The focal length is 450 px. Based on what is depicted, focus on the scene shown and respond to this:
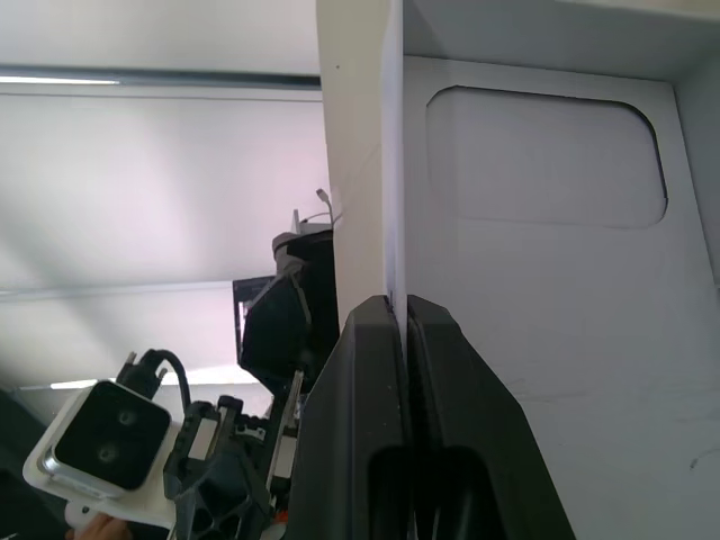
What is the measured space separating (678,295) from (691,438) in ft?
0.147

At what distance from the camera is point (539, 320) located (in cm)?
12.8

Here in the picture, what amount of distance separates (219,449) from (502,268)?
144 millimetres

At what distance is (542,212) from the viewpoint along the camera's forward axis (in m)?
0.140

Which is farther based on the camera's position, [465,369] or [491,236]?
[491,236]

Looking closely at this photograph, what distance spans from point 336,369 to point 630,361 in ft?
0.348

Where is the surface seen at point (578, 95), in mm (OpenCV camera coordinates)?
(80, -62, 155)

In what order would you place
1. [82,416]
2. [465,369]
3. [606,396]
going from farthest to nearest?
[82,416] → [606,396] → [465,369]

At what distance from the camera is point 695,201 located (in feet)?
0.515

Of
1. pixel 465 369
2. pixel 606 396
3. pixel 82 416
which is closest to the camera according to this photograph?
pixel 465 369

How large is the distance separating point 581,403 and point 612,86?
0.377 feet

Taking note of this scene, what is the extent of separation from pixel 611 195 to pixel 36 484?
0.254 metres

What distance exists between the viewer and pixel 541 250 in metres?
0.136

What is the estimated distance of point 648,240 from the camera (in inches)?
5.83

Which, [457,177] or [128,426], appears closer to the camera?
[457,177]

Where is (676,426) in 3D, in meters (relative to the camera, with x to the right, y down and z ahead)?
(0.095, 0.046, 0.129)

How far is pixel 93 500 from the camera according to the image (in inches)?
7.54

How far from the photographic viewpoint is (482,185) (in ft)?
0.450

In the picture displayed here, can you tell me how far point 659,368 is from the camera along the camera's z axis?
133 mm

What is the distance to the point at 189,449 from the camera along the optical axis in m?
0.194

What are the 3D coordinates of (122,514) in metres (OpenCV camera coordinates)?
(-0.101, 0.107, 0.190)
